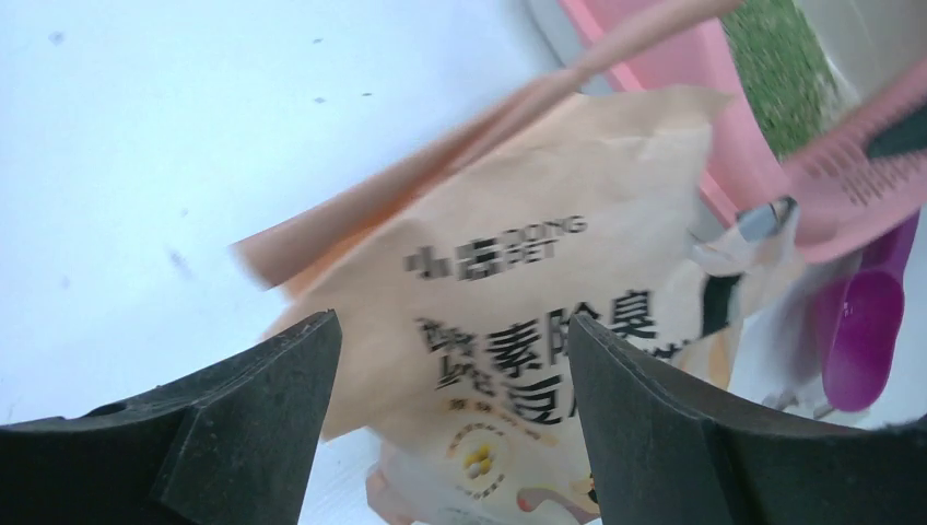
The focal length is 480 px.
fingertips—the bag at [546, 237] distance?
4 cm

